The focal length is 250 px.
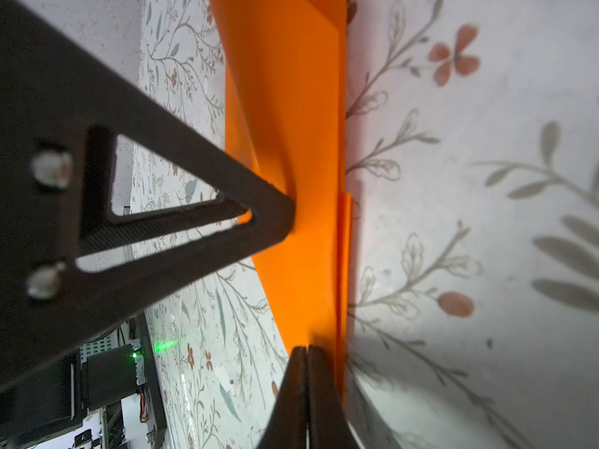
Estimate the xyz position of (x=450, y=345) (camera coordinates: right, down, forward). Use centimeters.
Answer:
(3.8, 2.8, 6.2)

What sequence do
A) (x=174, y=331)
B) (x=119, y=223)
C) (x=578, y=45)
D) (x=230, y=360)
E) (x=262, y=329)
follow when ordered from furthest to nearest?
(x=174, y=331) > (x=230, y=360) > (x=262, y=329) > (x=119, y=223) > (x=578, y=45)

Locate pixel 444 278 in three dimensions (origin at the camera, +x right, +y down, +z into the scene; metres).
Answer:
(0.037, 0.013, 0.062)

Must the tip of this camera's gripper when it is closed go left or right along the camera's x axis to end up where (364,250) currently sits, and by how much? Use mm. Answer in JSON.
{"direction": "right", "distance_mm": 18}

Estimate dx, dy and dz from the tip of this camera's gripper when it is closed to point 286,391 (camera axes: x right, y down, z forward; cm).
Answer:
(-0.7, -0.4, -2.3)

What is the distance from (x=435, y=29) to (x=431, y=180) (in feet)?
0.116

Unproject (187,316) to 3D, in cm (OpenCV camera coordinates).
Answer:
(-9.9, 7.7, 22.9)

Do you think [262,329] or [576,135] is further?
[262,329]

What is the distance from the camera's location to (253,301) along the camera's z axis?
0.137 meters

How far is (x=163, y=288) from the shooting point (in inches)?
2.70

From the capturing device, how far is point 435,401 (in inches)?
2.56

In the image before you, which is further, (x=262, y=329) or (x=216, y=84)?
(x=216, y=84)

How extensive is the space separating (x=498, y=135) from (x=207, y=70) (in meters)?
0.182

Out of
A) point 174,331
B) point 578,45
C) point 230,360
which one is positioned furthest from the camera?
point 174,331

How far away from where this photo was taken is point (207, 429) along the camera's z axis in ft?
0.653

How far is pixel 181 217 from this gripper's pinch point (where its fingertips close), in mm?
80

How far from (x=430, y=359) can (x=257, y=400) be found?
10.7cm

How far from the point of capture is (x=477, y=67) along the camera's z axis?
0.177 ft

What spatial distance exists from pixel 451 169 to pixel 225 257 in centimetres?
6.7

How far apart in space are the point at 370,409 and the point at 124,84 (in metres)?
0.106

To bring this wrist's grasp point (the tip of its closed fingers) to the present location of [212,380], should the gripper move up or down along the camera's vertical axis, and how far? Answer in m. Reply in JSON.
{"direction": "down", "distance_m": 0.058}

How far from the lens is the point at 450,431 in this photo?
63 mm

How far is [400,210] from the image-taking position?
70mm

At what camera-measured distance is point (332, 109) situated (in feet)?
0.277

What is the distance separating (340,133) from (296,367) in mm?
73

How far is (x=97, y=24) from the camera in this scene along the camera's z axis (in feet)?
1.231

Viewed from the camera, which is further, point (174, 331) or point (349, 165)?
point (174, 331)
